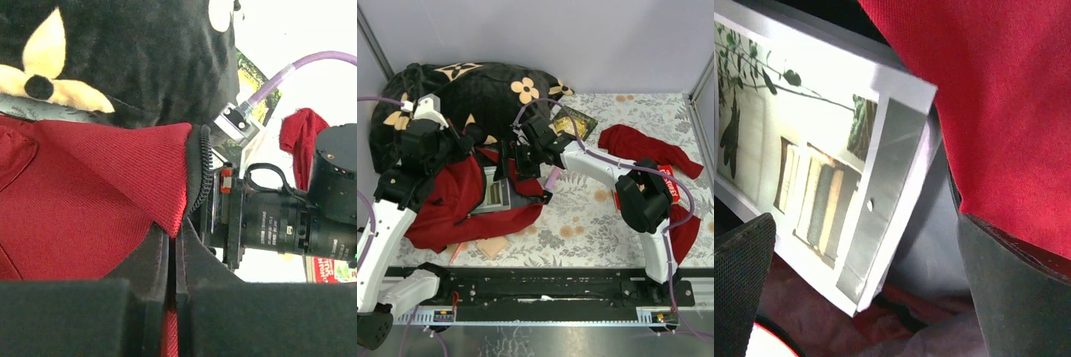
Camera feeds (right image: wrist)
The forward offset of the pale book @ (796, 164) from the gripper's fingertips along the approach axis is 2.4 inches.
Compared with the jaws, the pale book @ (796, 164) is off to the left.
